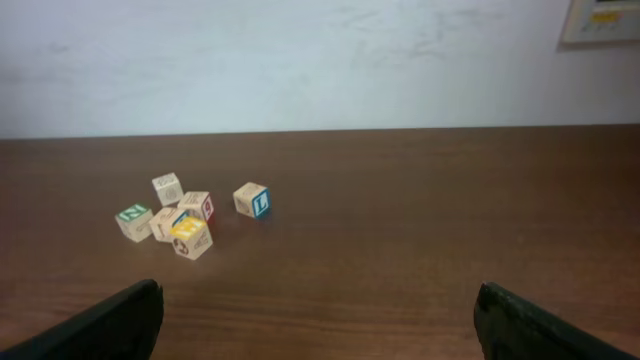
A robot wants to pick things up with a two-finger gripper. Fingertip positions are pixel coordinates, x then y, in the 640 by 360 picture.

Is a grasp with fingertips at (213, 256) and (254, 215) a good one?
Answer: No

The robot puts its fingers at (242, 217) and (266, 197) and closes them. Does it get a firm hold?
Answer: Yes

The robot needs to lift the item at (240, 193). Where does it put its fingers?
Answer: [[231, 211], [275, 201]]

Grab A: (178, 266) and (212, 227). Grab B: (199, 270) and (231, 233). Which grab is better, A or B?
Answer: A

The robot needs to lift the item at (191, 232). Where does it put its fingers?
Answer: [[176, 261], [211, 229]]

